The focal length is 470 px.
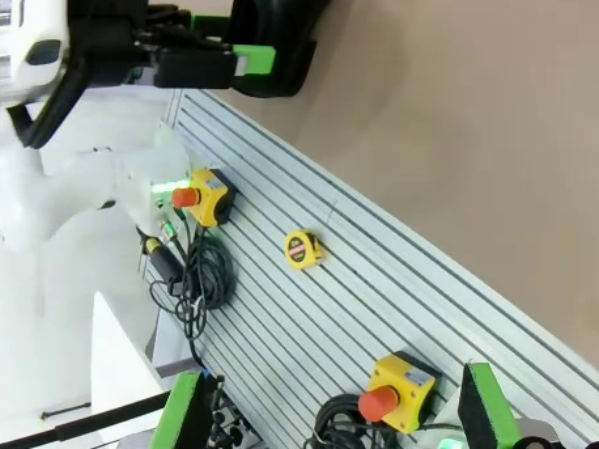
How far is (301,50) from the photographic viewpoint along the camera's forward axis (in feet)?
1.55

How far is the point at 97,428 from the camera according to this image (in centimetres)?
57.9

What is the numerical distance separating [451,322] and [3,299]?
208.4 centimetres

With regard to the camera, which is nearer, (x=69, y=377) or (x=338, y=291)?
(x=338, y=291)

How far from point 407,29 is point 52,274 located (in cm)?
211.4

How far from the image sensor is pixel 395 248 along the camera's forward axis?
2.007 ft

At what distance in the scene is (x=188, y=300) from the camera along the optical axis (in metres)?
0.94

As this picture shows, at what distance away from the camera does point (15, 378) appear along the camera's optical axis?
2.12 meters

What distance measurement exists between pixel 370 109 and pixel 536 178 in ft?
0.58

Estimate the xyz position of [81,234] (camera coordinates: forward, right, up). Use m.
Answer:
(2.062, -1.018, -0.042)

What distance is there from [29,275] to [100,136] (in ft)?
2.38

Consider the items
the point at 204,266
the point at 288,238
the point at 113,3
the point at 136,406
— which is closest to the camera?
the point at 113,3

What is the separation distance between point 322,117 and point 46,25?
30.9 centimetres

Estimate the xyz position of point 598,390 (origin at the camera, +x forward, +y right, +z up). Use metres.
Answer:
(0.420, 0.322, -0.179)

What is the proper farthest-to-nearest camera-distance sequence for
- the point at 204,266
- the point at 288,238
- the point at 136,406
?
the point at 204,266 → the point at 288,238 → the point at 136,406

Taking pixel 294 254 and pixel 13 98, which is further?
pixel 294 254

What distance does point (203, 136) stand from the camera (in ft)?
3.01

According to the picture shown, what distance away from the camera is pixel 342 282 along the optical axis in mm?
689

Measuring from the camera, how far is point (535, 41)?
32.3cm

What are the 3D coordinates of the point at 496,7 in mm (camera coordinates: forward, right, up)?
(342, 160, 182)

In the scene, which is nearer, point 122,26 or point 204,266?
point 122,26

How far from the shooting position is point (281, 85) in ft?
1.60

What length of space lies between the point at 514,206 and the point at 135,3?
332 millimetres
